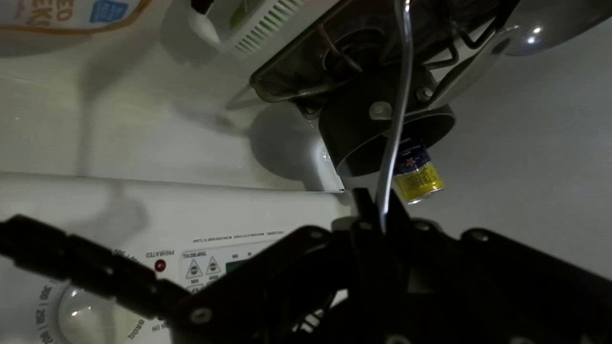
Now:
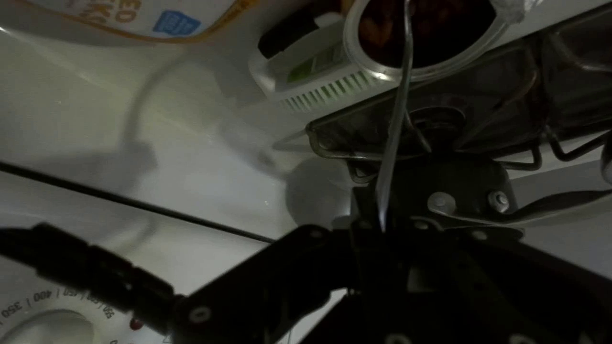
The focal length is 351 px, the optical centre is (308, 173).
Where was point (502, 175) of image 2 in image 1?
[427, 75]
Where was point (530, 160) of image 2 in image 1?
[449, 57]
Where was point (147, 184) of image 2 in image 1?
[126, 166]
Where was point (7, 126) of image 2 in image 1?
out of view
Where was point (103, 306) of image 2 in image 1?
hidden
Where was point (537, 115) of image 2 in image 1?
[440, 14]
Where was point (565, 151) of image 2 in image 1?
[474, 40]
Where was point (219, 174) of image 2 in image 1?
[186, 143]
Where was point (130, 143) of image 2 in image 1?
[99, 133]
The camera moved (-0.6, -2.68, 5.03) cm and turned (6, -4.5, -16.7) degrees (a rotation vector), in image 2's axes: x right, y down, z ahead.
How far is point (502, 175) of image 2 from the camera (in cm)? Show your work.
In image 1: (427, 75)
Lens distortion: small
Without the rotation = (427, 75) rotated by (-6, 4.5, 16.7) degrees = (474, 153)
Shift in x = 474 - 502 = -28 px
Pixels from centre = 474 - 308 = 166 px
Depth = (focal length × move right - pixels from centre × move ahead) / shift = (351 × (-0.6) - 166 × 5.03) / (-28) = (-210.6 - 834.98) / (-28) = -1045.58 / (-28) = 37.3 cm
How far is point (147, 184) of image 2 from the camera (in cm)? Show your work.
In image 1: (126, 166)
Lens distortion: small
Without the rotation = (126, 166) rotated by (-6, 4.5, 16.7) degrees = (164, 156)
Shift in y = 156 - 184 = -28 px
Pixels from centre = 156 - 173 = -17 px
Depth = (focal length × move down - pixels from centre × move ahead) / shift = (351 × (-2.68) - (-17) × 5.03) / (-28) = (-940.68 - (-85.51)) / (-28) = -855.17 / (-28) = 30.5 cm
